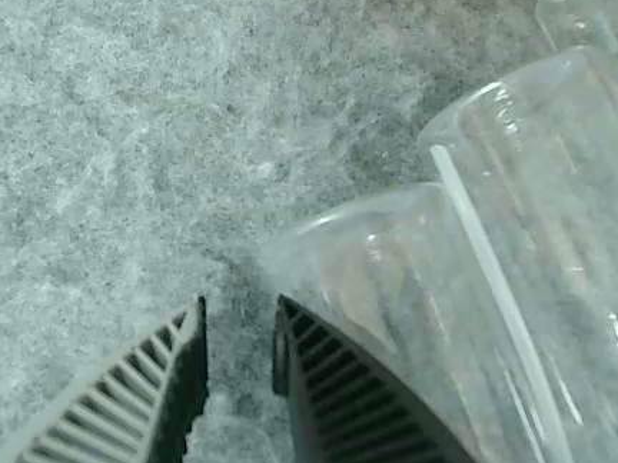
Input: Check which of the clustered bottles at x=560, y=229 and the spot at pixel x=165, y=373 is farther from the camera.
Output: The clustered bottles at x=560, y=229 is further.
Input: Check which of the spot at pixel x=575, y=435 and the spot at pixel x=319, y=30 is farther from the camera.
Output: The spot at pixel x=319, y=30 is further.
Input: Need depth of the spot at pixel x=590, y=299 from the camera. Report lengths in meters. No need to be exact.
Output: Its depth is about 0.17 metres.
